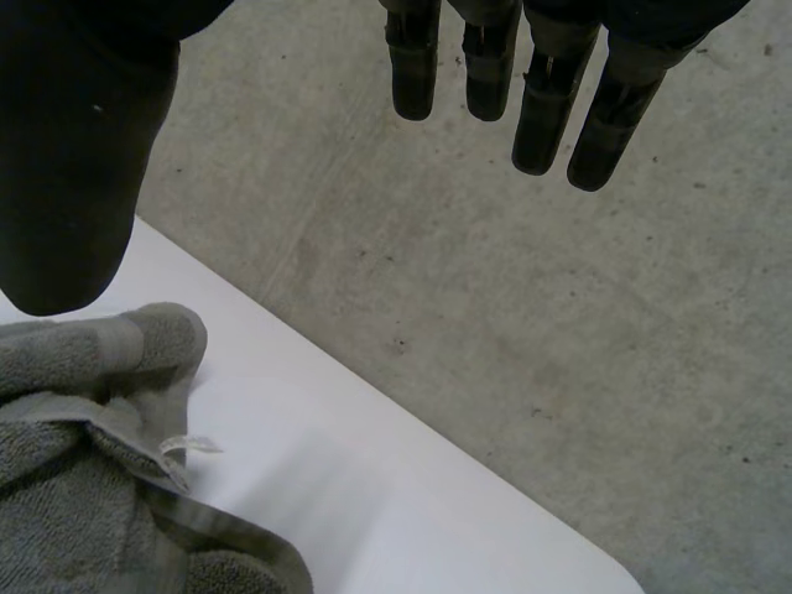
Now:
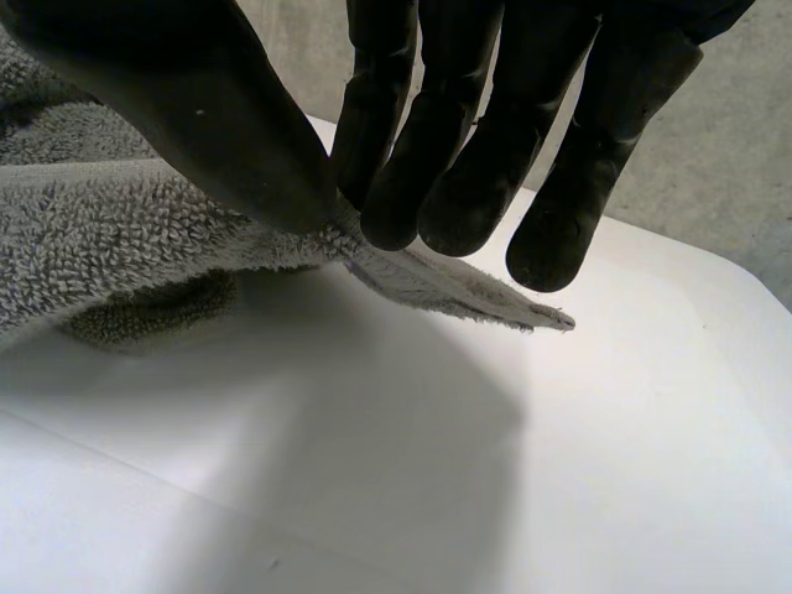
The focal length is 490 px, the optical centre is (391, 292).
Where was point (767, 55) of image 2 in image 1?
[677, 414]
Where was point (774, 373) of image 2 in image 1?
out of view
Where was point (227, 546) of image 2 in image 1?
out of view
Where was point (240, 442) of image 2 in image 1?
out of view
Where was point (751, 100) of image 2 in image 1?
[662, 444]
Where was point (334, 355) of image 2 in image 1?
out of view
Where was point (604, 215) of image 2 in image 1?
[529, 497]
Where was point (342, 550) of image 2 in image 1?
out of view
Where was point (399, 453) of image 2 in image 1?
out of view
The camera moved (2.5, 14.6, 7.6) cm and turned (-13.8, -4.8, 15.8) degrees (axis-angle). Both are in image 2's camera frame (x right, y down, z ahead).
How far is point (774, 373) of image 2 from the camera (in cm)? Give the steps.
Match in image 1: out of view, so can't triangulate
Depth ≈ 34.9 cm
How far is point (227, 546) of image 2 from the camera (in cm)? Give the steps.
Match in image 1: out of view, so can't triangulate
Depth ≈ 14.5 cm
